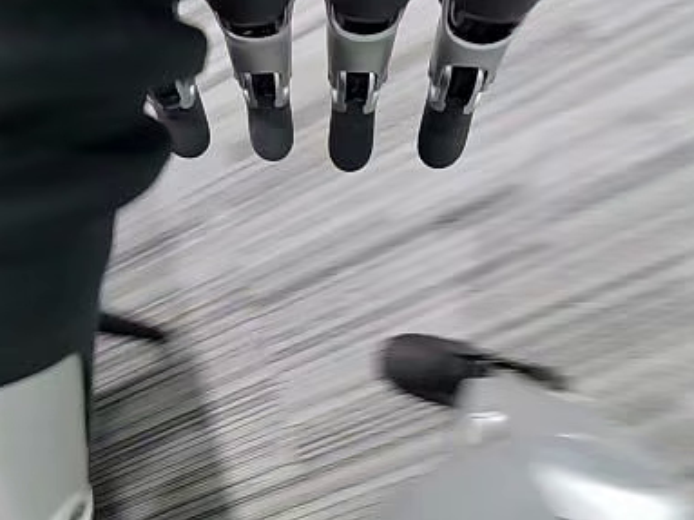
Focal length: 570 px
**Question:** Does the spot at <517, 134> fall at a range of less than 500mm from the camera? True or false?
**Answer:** false

**Question:** Compute the depth of the spot at <267, 414> in camera coordinates.
**Answer:** around 654mm

**Question:** Distance of the spot at <116, 356> relative to the spot at <167, 265>?
**Answer:** around 137mm

